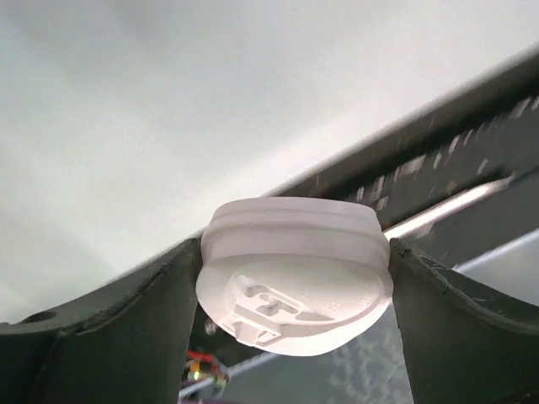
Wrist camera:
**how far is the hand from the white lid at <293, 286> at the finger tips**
0.021 metres

